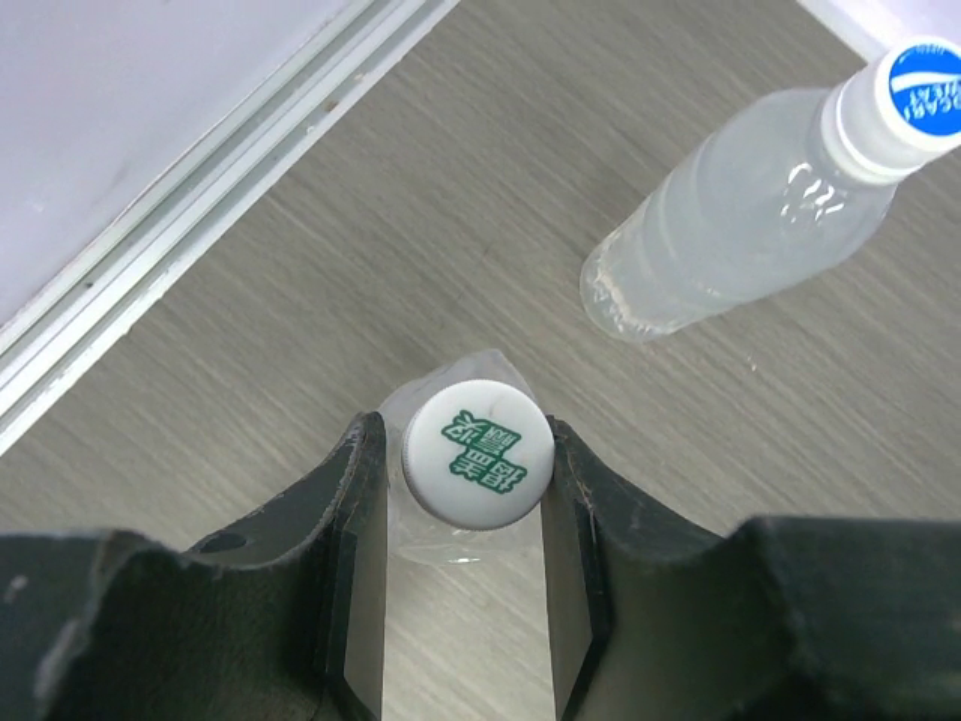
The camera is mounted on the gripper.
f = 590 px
Q1. If sunlight bounced off a mirror at the bottle near x=783, y=194 and landed on the white cap near x=478, y=443, which way in the frame would the reflected light travel, right or left?
A1. Left.

Q2. If the arm picks up objects in order from the left of the image to the right, which does it grab first, the bottle near x=783, y=194 or the white cap near x=478, y=443?
A2. The white cap.

Q3. If they were exactly equal in size, which would fill more of the frame: the white cap near x=478, y=443 or the bottle near x=783, y=194?
A3. The white cap.

